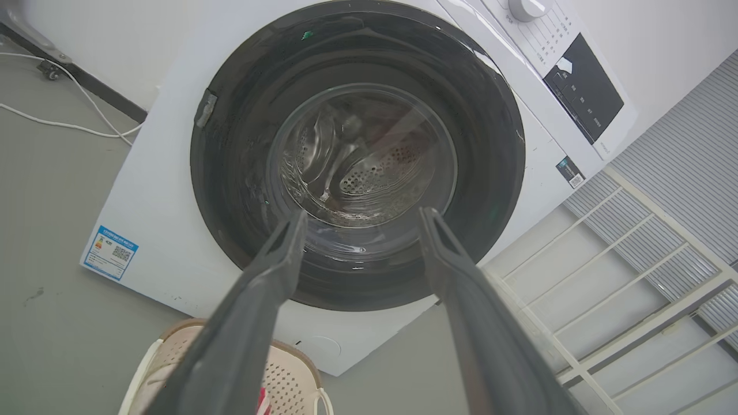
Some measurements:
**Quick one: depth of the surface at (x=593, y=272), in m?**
Roughly 1.552 meters

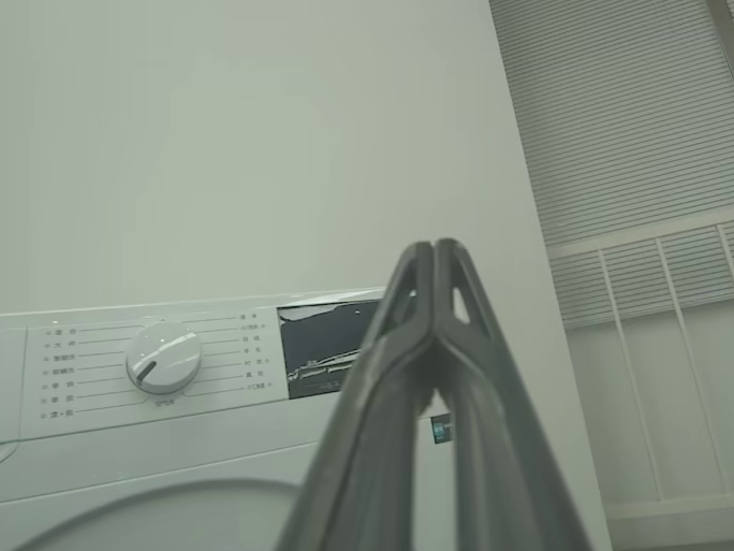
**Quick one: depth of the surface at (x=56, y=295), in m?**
Roughly 0.470 meters

